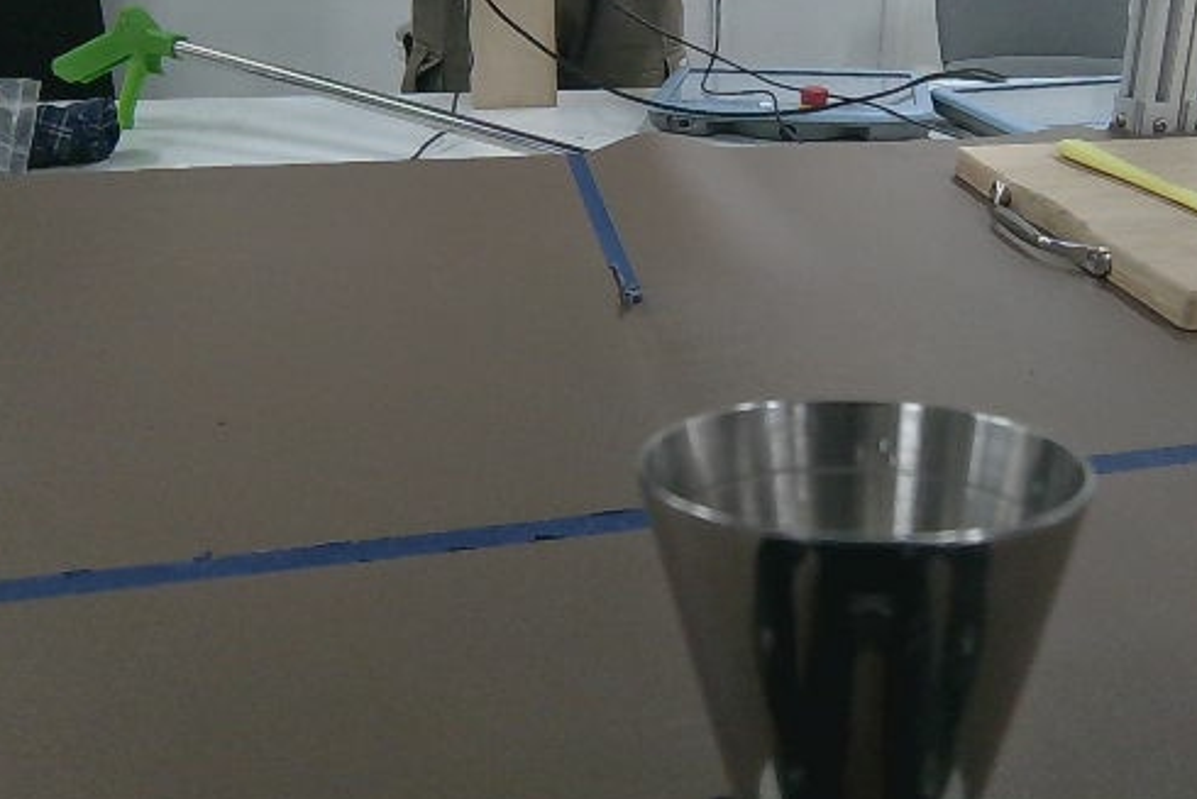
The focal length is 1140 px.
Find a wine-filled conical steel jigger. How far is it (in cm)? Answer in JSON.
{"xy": [865, 553], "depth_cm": 16.1}
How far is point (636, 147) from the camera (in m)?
0.696
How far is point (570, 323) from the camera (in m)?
0.451
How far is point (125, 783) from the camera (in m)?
0.229
